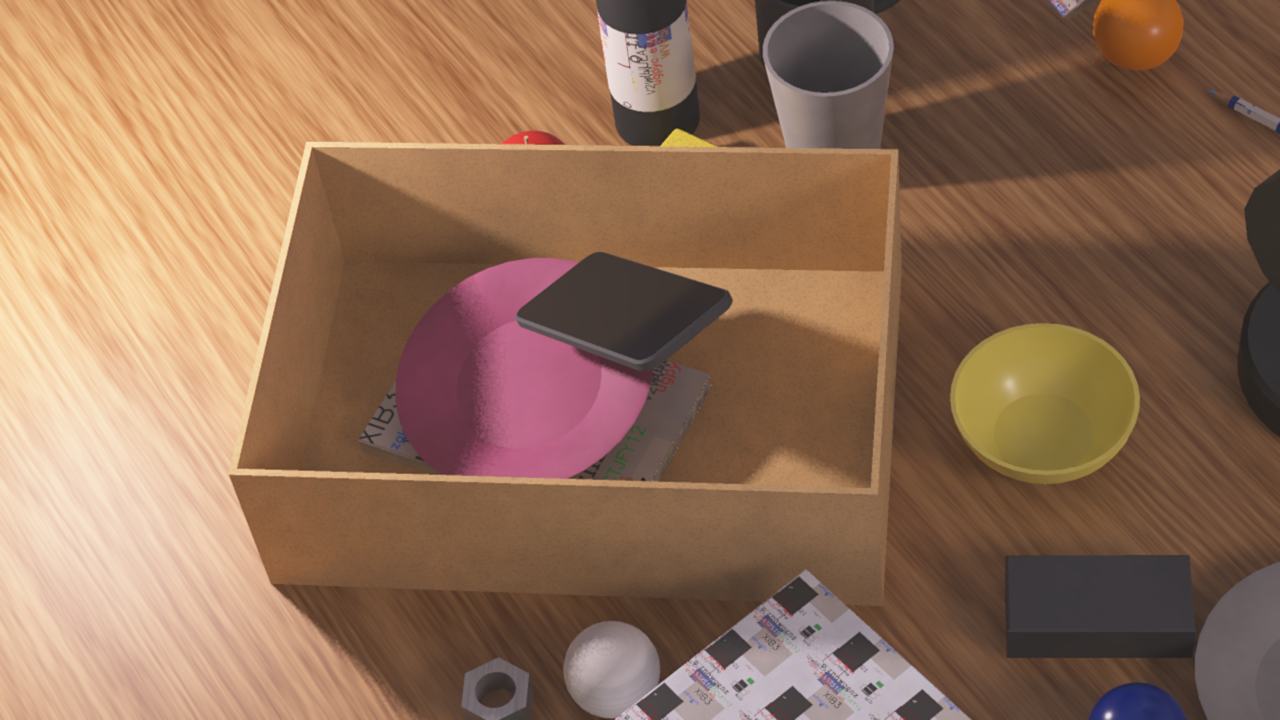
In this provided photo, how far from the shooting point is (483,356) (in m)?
1.72

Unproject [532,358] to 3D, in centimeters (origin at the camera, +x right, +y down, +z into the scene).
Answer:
(-6.9, -0.1, 170.7)

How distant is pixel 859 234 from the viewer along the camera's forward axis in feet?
5.67

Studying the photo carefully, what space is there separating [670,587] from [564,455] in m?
0.11

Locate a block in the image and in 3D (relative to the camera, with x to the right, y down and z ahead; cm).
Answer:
(1099, 606), at (26.8, 14.4, 155.4)

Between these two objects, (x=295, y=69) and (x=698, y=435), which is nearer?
(x=698, y=435)

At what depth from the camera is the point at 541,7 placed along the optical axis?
1938mm

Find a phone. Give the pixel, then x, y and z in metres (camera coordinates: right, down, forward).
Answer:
[624, 310], at (-0.009, -0.030, 1.629)

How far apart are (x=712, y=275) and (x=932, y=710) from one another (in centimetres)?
39.2

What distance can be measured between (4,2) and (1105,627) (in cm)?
96.9

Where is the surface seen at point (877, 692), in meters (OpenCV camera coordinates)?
(0.134, 0.188, 1.503)

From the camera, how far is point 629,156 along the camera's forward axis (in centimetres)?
169.0

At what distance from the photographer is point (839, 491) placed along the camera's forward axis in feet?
4.97

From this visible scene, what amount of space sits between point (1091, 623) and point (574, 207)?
0.44m

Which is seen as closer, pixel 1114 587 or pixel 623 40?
pixel 1114 587

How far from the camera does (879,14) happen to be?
1.90 metres

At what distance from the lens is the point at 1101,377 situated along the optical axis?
5.461 feet

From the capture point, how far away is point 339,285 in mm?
1793
